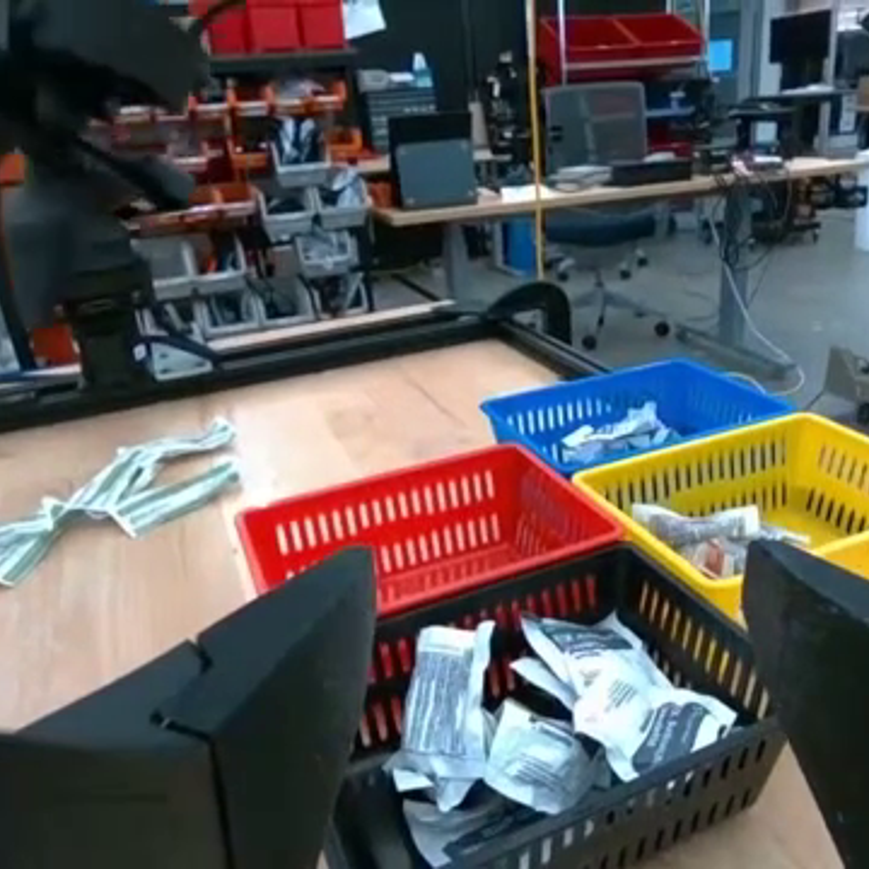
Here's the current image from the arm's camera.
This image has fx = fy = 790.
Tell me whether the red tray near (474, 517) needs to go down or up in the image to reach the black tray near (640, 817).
Down.
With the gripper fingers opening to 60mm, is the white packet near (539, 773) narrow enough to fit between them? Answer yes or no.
Yes.
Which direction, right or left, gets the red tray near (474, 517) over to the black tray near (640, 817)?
Right.
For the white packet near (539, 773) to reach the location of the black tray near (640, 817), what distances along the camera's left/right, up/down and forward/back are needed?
29mm to the right, 7mm down, 16mm back.
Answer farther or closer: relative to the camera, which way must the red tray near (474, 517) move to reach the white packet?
Closer.
